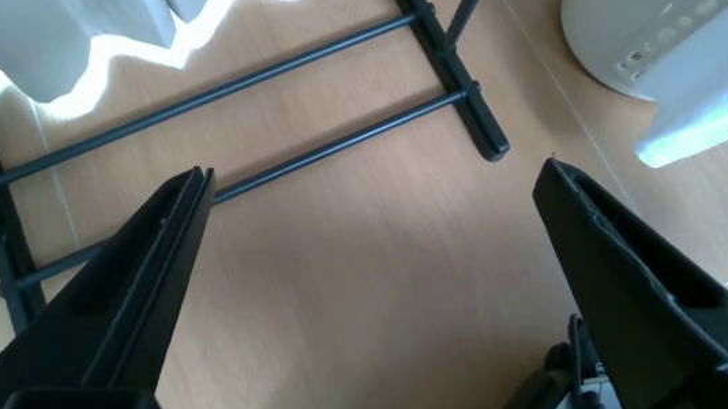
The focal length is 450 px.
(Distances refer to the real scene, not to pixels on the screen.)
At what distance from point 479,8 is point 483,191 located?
0.347 metres

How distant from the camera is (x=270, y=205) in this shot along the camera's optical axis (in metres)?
0.694

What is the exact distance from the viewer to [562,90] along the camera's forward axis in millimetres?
790

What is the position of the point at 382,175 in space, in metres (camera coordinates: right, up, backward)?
(0.030, 0.048, -0.723)

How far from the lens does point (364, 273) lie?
68.3 cm

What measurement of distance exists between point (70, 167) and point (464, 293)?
648 millimetres

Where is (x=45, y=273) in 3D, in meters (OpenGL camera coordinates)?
(-0.464, -0.101, -0.623)

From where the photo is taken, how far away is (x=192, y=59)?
740mm

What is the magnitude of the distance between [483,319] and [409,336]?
0.115 meters

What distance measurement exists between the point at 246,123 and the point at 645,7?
60.2 cm

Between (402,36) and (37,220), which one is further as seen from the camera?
(402,36)

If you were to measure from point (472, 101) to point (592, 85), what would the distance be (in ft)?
0.784

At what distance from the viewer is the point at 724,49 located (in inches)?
19.98

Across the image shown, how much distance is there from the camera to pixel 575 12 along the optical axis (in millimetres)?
754

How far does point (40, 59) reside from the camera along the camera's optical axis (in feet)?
2.078

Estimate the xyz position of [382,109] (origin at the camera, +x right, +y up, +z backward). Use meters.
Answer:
(0.031, 0.160, -0.748)

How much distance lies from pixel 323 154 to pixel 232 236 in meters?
0.191

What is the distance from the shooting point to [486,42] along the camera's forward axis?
31.48 inches

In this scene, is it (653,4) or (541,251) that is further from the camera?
(541,251)

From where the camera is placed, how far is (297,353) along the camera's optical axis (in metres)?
0.646
